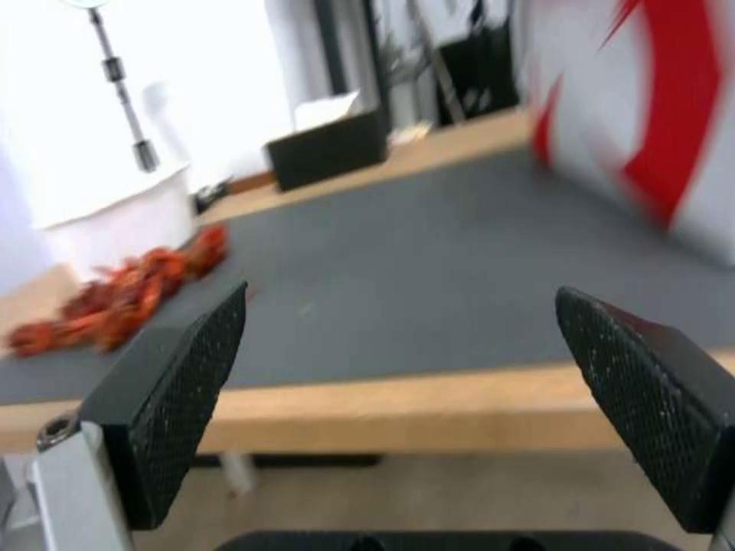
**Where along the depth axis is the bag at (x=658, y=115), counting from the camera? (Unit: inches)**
9.8

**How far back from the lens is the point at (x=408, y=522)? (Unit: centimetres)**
106.8

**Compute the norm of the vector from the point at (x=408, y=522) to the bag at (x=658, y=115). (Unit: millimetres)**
1026

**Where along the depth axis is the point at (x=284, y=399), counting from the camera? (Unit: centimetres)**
24.4

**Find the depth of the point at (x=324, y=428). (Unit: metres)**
0.222

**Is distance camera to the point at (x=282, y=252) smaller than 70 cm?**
Yes.

